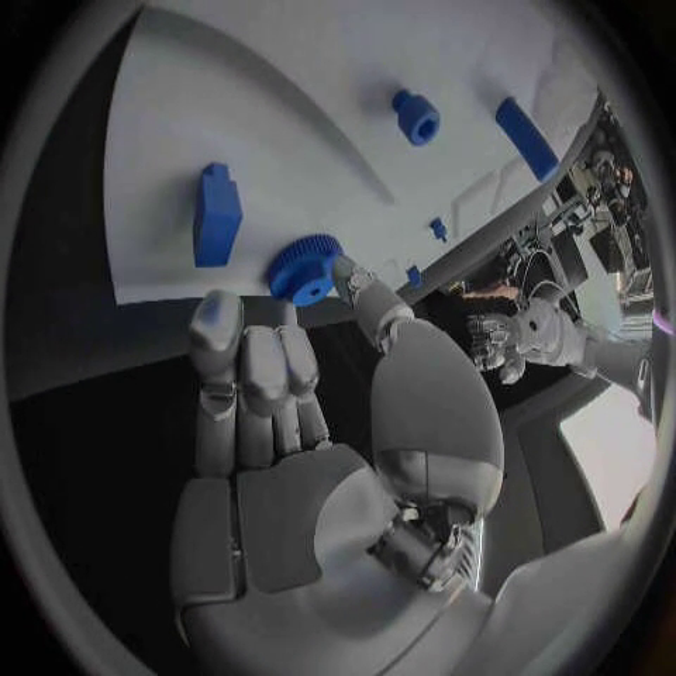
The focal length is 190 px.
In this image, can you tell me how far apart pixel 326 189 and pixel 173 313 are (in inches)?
5.26

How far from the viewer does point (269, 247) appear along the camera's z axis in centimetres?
10.9

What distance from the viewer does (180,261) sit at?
78 mm

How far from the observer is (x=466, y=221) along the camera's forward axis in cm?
19.0

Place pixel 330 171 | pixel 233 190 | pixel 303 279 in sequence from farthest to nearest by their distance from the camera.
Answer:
pixel 303 279 > pixel 330 171 > pixel 233 190

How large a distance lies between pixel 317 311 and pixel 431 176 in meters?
0.209

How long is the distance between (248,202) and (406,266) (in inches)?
9.70

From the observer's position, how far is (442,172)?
0.102 metres

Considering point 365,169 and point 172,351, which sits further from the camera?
point 172,351

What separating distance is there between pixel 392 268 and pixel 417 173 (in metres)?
0.151

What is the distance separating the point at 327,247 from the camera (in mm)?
121

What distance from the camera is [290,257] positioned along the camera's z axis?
0.378ft

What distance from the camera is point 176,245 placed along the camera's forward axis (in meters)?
0.069

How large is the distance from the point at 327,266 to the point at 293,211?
0.130ft

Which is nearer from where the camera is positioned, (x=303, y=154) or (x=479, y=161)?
(x=303, y=154)

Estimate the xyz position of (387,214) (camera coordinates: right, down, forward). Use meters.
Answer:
(0.044, -0.077, 0.134)

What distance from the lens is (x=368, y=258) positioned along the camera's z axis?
0.614 ft

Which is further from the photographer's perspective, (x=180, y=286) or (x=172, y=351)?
(x=172, y=351)

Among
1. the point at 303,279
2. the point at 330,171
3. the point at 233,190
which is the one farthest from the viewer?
the point at 303,279

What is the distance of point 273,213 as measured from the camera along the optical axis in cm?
8.8

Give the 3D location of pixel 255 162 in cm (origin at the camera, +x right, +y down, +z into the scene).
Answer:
(-3.0, -5.6, 6.0)

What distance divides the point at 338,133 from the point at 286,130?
2.3cm

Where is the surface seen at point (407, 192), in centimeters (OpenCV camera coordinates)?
(5.0, -7.8, 10.7)
